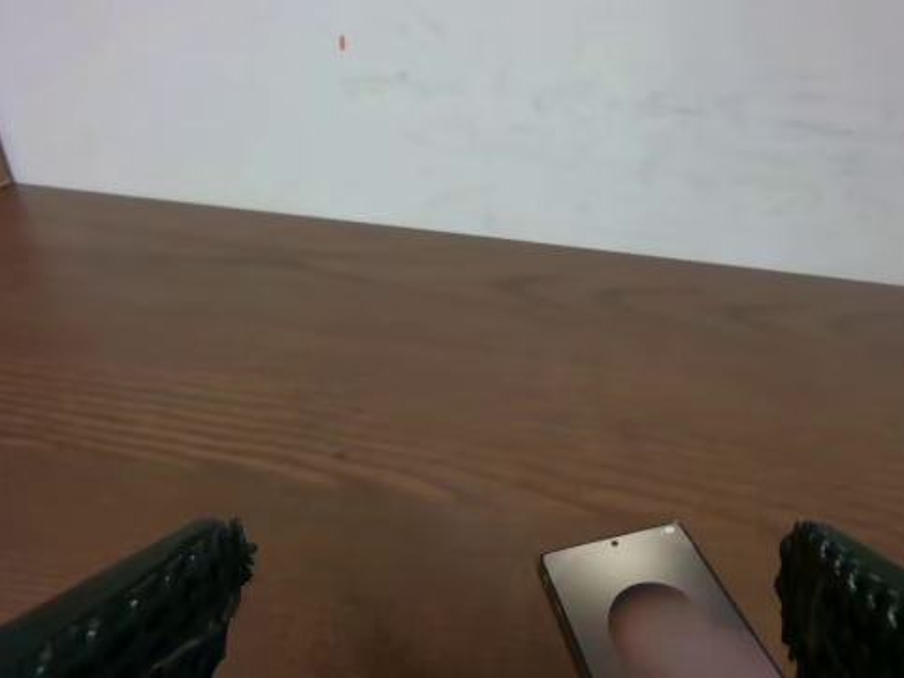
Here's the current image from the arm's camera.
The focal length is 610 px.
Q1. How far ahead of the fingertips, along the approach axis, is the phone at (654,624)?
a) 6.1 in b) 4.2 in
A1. b

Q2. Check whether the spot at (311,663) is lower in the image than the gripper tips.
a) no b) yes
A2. b

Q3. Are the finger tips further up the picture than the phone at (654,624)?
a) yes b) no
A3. a

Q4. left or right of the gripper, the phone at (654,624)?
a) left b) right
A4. b

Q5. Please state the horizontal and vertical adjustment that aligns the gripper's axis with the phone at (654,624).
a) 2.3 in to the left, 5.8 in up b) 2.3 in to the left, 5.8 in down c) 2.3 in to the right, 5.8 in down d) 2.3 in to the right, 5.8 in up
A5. c

